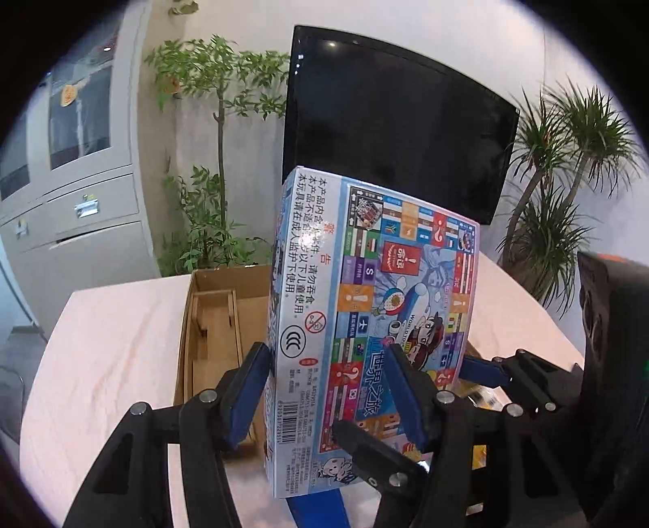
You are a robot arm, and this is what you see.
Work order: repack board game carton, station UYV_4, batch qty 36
### Out of the spot at (522, 270) and the open cardboard box @ (211, 325), which is closer in? Answer in a sentence.
In the comparison between the spot at (522, 270) and the open cardboard box @ (211, 325), the closer to the camera is the open cardboard box @ (211, 325).

### What's the distance to the game box @ (365, 309) from the camera position? (in mm) Answer in a sentence.
In this image, the depth of the game box @ (365, 309) is roughly 122 mm.

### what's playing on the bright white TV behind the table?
The TV is black, not white, and its screen looks off.

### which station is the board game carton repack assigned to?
The repack is assigned to station UYV_4.

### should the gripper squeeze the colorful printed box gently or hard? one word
Gently

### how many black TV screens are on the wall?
There is one black TV screen.

### please estimate depth for the spot at (125, 332)
(in mm) Answer in a sentence.
Seen from the camera, the spot at (125, 332) lies at a depth of 374 mm.

